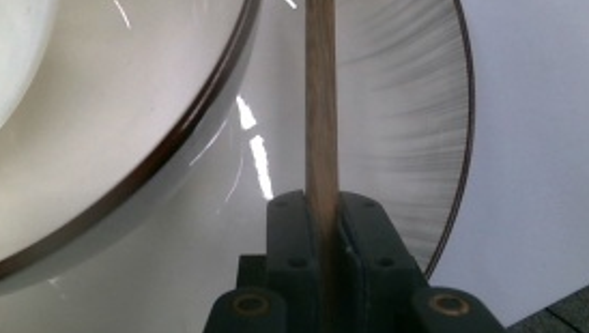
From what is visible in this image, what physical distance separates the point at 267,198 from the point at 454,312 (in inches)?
2.48

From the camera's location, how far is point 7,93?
0.326ft

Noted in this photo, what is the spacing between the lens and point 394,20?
0.468ft

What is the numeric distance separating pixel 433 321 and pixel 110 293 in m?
0.09

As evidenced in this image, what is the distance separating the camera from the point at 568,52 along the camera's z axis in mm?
154

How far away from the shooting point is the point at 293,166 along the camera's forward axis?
0.12 meters

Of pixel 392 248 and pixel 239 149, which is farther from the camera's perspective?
pixel 239 149

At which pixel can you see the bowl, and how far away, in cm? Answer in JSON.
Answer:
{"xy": [91, 147], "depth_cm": 11.7}

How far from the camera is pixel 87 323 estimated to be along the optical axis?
0.381ft

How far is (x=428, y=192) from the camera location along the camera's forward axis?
13.5 centimetres

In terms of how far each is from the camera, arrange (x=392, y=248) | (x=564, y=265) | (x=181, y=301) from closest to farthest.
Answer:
(x=392, y=248) → (x=181, y=301) → (x=564, y=265)

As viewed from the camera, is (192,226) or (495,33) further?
(495,33)

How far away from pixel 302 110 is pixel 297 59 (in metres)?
0.01

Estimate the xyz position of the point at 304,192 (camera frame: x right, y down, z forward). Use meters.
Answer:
(0.002, 0.006, 0.108)

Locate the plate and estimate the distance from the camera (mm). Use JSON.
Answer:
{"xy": [388, 95], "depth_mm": 138}

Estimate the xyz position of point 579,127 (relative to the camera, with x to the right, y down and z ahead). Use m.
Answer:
(0.089, -0.012, 0.150)

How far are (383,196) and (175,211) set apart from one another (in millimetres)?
58

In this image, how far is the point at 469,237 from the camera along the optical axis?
0.455 feet

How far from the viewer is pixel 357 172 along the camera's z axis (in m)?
0.13

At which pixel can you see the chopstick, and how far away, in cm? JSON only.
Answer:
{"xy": [319, 74], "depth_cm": 10.4}
